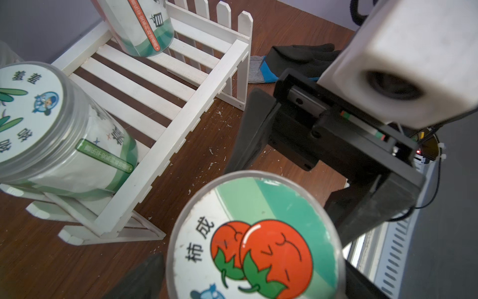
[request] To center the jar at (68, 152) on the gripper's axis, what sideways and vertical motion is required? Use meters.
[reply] left: 0.120 and up: 0.041
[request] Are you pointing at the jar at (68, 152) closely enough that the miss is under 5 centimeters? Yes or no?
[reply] no
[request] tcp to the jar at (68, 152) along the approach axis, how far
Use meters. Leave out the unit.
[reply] 0.046
